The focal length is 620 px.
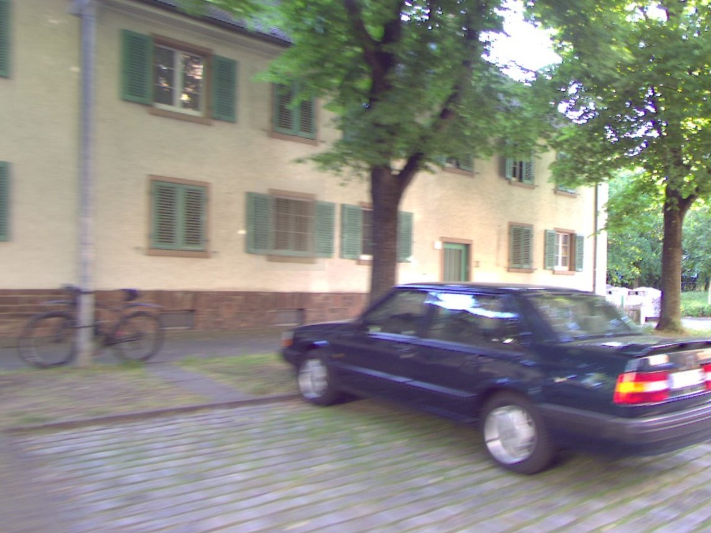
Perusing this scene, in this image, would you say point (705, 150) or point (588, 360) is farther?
point (705, 150)

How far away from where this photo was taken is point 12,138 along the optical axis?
11.5 metres

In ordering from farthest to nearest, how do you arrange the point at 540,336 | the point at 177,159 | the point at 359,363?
1. the point at 177,159
2. the point at 359,363
3. the point at 540,336

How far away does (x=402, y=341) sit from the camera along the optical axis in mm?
5698

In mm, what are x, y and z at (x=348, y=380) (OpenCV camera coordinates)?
(-65, 1152, 6481)

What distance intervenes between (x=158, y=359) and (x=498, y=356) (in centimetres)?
601

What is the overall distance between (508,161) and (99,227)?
40.5ft

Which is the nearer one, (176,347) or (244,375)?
(244,375)

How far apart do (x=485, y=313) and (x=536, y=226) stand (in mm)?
16495

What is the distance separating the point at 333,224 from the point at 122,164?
5108 mm

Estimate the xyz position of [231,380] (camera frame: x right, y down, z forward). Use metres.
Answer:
(-1.50, 1.34, 7.63)

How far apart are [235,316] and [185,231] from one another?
2.09 meters

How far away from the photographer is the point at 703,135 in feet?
46.4

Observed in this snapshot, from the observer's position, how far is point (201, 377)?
7.70 m

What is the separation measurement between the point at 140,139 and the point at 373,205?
5531 millimetres

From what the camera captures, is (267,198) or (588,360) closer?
(588,360)

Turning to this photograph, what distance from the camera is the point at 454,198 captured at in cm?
1827

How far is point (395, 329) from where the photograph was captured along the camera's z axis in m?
5.98

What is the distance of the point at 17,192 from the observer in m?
11.6

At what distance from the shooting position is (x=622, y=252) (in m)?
43.9

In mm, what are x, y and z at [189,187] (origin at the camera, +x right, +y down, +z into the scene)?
(-3495, -1610, 13463)

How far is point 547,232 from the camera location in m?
21.0

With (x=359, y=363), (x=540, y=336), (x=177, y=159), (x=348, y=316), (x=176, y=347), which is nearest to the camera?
(x=540, y=336)
